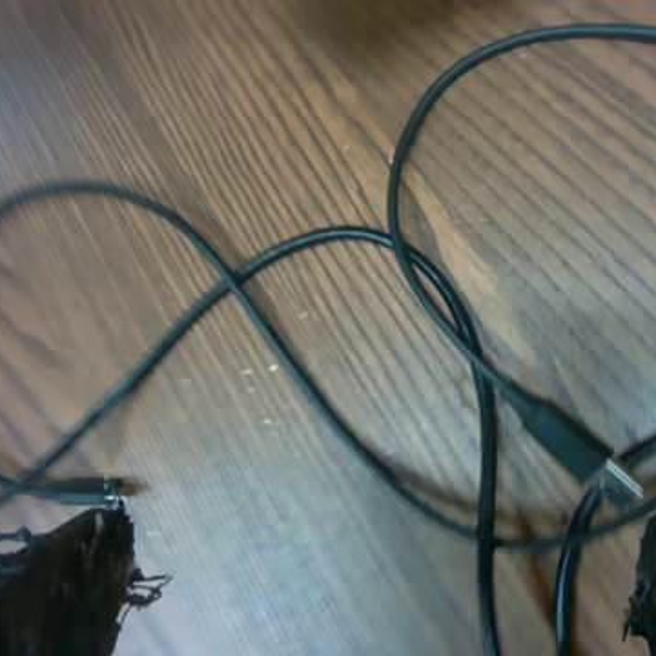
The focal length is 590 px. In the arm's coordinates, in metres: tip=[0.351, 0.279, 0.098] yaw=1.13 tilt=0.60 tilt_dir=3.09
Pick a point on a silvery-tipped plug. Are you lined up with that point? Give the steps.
Silvery-tipped plug: pixel (587, 454)
Going straight down, the gripper lands at: (471, 468)
Offset right in the image ≈ 0.036 m
Offset up in the image ≈ 0.006 m
Image right, in the arm's axes = (cos(yaw), sin(yaw)) = (cos(1.13), sin(1.13)) = (0.427, 0.904)
Image up, in the arm's axes = (-sin(yaw), cos(yaw)) = (-0.904, 0.427)
Move = offset right × image right + offset up × image up = 0.036 × (0.427, 0.904) + 0.006 × (-0.904, 0.427) = (0.010, 0.035) m
Target = tip + move = (0.351, 0.279) + (0.010, 0.035) = (0.361, 0.314) m
Distance to move = √(0.010² + 0.035²) = 0.036 m
Lined up (within 0.02 m)? 0.036 ≥ 0.02, so no
